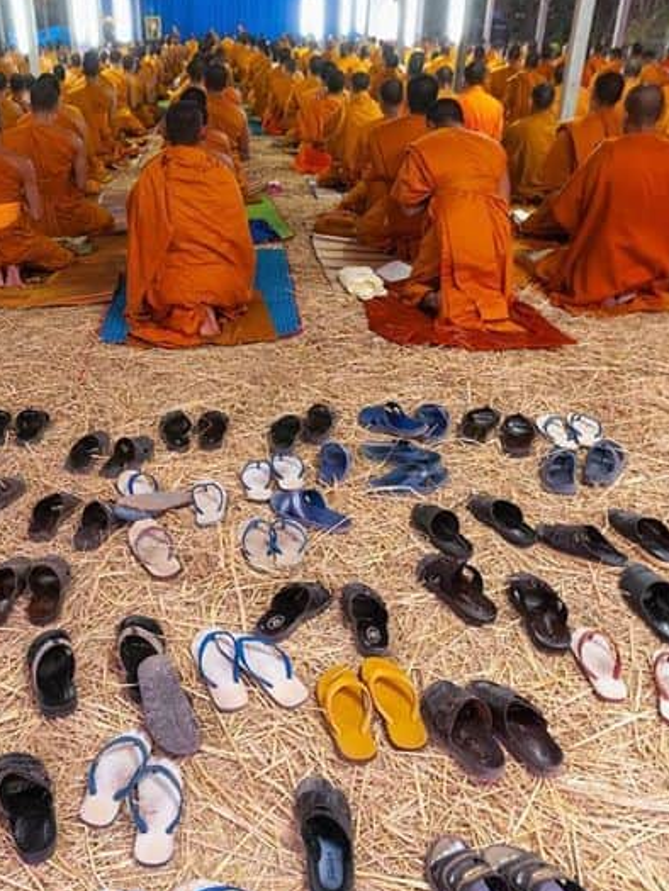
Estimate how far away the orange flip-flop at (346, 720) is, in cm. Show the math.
Edge pixels: (333, 666), (364, 763)
Actual size: about 30.6 cm
Size in the image = sqrt((364 - 333)^2 + (763 - 666)^2) = 102 px
Focal length: about 800 px
Depth = focal length * actual size / size in the image = 800 * 30.6 / 102 = 240.0 cm
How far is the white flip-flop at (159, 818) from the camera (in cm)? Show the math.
Edge pixels: (156, 757), (156, 867)
Actual size: about 29.0 cm
Size in the image = 867 - 757 = 110 px
Depth = focal length * actual size / size in the image = 800 * 29.0 / 110 = 210.9 cm
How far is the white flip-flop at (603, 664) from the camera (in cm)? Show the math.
Edge pixels: (588, 628), (612, 702)
Actual size: about 24.8 cm
Size in the image = sqrt((612 - 588)^2 + (702 - 628)^2) = 78 px
Depth = focal length * actual size / size in the image = 800 * 24.8 / 78 = 254.4 cm
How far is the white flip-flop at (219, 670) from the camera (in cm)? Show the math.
Edge pixels: (210, 629), (231, 712)
Actual size: about 27.8 cm
Size in the image = sqrt((231 - 210)^2 + (712 - 629)^2) = 86 px
Depth = focal length * actual size / size in the image = 800 * 27.8 / 86 = 258.6 cm
